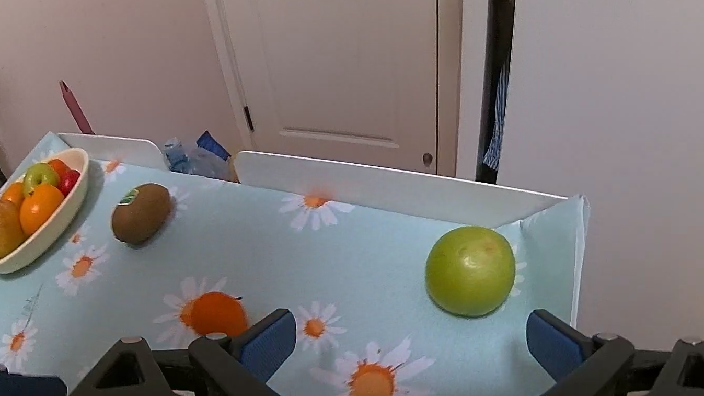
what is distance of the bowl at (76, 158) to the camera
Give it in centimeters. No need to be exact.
Approximately 35 centimeters
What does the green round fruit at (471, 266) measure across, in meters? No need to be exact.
Approximately 0.05 meters
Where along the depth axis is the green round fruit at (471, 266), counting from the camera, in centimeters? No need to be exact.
Approximately 21 centimeters
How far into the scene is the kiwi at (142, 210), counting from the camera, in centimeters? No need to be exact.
Approximately 27 centimeters
